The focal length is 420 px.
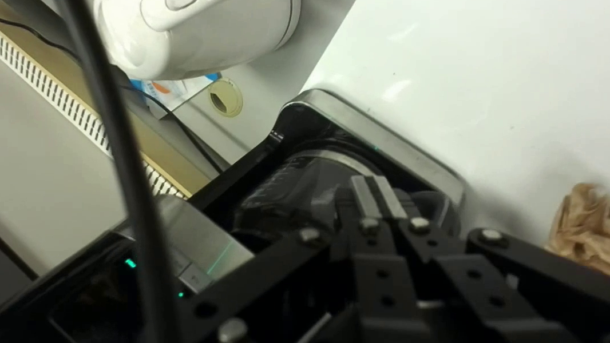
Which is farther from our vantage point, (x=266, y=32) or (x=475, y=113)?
(x=266, y=32)

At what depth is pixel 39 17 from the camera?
77.8cm

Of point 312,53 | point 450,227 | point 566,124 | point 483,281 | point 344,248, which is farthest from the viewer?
point 312,53

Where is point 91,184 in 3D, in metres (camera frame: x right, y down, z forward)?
(-0.335, 0.020, 0.649)

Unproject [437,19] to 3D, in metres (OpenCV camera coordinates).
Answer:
(0.117, -0.135, 0.373)

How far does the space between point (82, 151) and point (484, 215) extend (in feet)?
1.99

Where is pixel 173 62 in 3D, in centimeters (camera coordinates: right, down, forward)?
(-13.6, -11.4, 42.9)

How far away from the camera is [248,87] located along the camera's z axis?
68.1cm

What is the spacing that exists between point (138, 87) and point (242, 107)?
238mm

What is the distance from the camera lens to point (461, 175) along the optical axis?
1.394ft

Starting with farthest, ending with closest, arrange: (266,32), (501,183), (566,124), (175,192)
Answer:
(175,192), (266,32), (501,183), (566,124)

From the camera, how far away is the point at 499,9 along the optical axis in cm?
34.7

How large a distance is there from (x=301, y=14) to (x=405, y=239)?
51.5cm

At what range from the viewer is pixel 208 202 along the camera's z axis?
366 mm

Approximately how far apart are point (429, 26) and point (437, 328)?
0.34 meters

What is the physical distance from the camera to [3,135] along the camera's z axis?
0.63 meters

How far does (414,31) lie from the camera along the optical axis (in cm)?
38.6

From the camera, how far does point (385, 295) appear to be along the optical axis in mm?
92

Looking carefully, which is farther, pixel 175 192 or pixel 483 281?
pixel 175 192

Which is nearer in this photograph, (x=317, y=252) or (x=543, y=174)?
(x=317, y=252)

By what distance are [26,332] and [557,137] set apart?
409 millimetres

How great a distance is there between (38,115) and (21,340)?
593mm

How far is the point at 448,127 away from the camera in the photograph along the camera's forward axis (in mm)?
410
